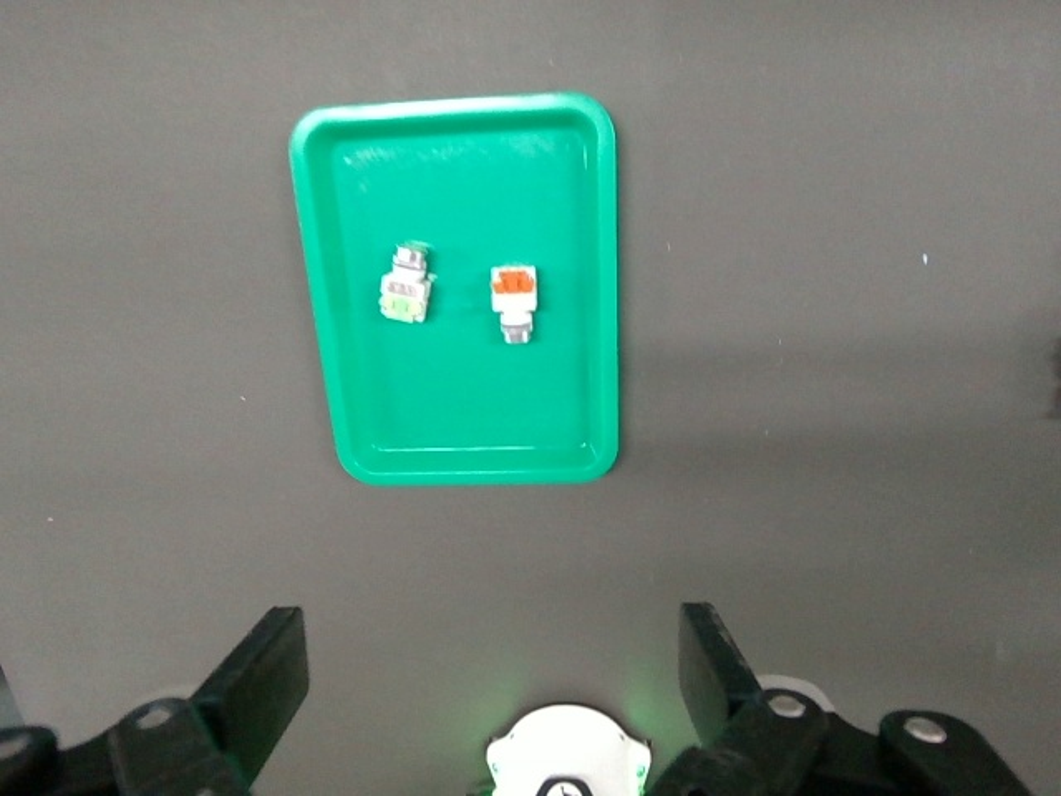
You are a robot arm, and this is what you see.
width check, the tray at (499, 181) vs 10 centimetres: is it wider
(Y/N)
Y
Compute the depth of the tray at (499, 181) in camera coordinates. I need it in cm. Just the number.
54.4
